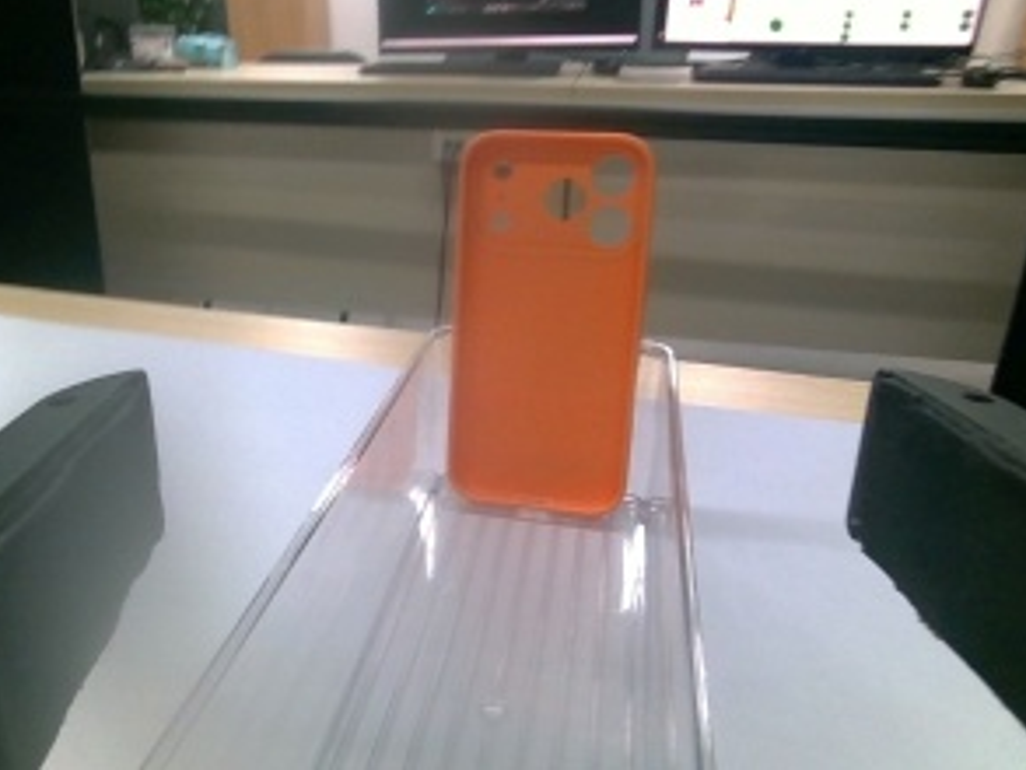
- To get to the tray seen at [467, 635], what vertical direction in the photo does the orange phone case seen at [555, 187] need to move in?
- down
- Estimate the width of the orange phone case seen at [555, 187]: is it below 10 cm?
- yes
